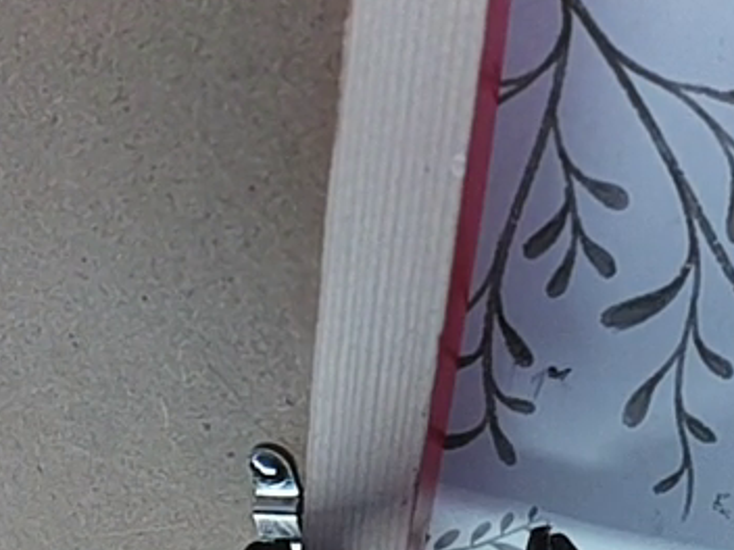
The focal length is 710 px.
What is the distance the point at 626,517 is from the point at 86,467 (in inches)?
3.99

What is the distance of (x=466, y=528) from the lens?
11.3cm

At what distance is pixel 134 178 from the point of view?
11.0 cm

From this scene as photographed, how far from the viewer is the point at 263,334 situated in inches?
4.36

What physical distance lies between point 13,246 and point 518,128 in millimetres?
92

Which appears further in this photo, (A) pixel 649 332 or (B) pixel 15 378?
(B) pixel 15 378

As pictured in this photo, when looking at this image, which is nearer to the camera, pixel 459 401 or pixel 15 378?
pixel 459 401

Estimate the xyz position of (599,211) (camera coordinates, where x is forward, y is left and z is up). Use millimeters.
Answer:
(91, -31, 8)

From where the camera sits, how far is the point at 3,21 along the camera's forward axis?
4.29 inches

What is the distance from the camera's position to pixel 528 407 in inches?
4.06

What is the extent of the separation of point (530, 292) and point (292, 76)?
4.5 centimetres

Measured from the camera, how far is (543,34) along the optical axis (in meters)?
0.086

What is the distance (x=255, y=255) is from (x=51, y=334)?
0.048 metres

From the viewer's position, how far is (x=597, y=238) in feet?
0.304

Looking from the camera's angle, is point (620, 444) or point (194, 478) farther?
point (194, 478)

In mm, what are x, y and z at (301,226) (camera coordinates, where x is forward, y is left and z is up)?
(104, 10, 7)

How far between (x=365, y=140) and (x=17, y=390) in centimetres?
9.2

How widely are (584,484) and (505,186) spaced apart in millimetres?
48

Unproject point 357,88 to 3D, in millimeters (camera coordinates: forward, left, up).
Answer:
(92, 1, 25)

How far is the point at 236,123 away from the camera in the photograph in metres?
0.102

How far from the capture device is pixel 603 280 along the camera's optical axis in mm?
94
